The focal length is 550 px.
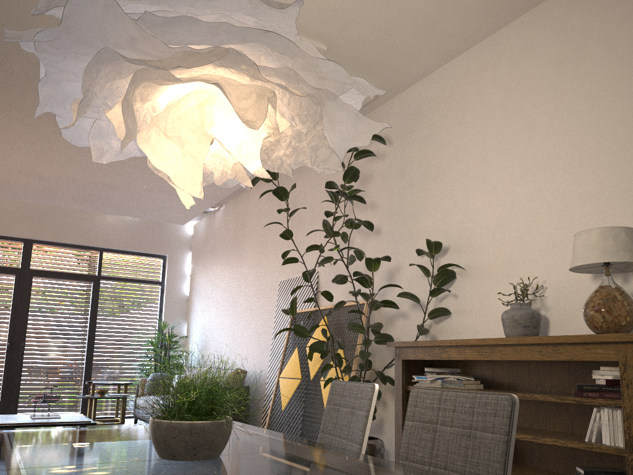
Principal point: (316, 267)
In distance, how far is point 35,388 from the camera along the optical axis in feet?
29.0

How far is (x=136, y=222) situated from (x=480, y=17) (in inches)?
291

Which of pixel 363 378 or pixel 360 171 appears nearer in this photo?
pixel 363 378

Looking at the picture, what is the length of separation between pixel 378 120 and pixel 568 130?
2227 mm

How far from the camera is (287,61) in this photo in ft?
5.15

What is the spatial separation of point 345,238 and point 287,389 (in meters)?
2.08

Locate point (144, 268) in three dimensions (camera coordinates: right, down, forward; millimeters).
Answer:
(-3139, 9, 9979)

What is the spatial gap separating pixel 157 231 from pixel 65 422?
15.3 ft

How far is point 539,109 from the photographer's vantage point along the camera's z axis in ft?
12.5

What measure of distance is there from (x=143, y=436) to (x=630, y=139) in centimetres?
308

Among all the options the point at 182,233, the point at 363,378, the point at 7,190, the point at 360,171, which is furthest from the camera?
the point at 182,233

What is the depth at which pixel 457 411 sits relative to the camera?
1.62 meters

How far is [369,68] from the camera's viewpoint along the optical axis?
480 centimetres

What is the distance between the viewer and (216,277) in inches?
354

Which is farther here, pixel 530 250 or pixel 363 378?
pixel 363 378

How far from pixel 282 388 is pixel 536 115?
380 cm

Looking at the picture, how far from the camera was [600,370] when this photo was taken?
2.84m

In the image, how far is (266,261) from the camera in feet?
24.3

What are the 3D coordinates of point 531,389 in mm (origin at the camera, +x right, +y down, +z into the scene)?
(1402, 792, 3563)

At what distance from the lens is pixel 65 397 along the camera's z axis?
29.6 feet

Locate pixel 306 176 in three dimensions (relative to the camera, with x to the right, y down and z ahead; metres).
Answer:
(-0.12, -1.11, 6.66)

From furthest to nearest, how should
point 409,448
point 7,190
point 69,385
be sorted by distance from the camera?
1. point 69,385
2. point 7,190
3. point 409,448

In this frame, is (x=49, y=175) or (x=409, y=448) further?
(x=49, y=175)
